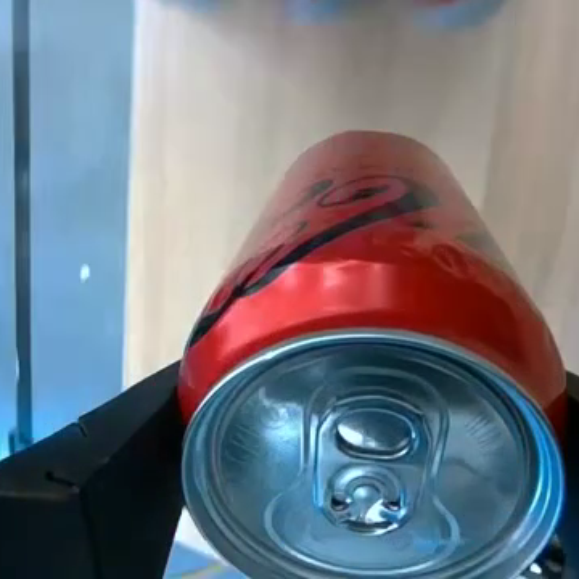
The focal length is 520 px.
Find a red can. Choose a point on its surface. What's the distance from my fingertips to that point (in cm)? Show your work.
Where the fingertips would meet: pixel (362, 385), depth ≈ 11.0 cm
Red can: pixel (372, 356), depth ≈ 6.9 cm
Forward = object depth - fingertip depth = 6.9 - 11.0 = -4.1 cm
Right of the fingertips ≈ -0.2 cm
Down from the fingertips ≈ -1.1 cm
Straight-line distance = √(forward² + right² + down²) = √((-4.1)² + (-0.2)² + (-1.1)²) = 4.2 cm
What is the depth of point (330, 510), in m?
0.08
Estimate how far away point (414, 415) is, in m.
0.07
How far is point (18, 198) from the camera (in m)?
1.74
